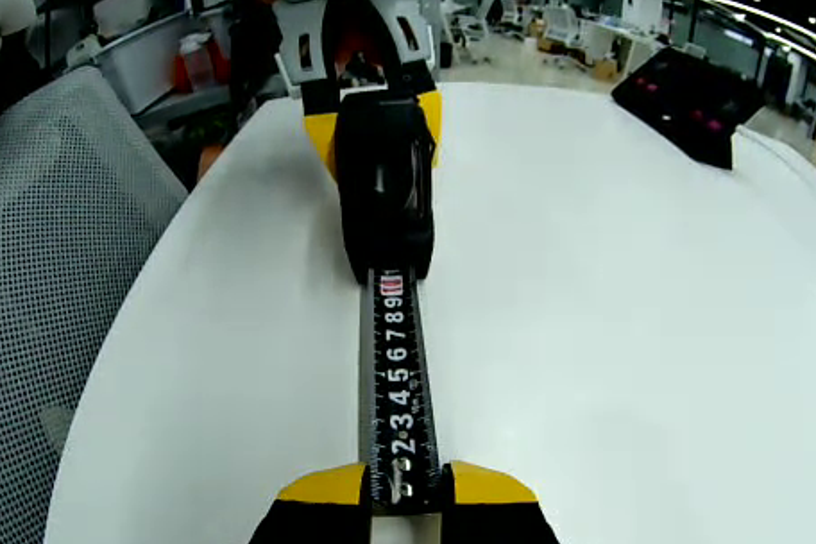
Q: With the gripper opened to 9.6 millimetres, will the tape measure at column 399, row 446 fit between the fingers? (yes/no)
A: No.
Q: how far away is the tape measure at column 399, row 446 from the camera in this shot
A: Around 11.8 centimetres.
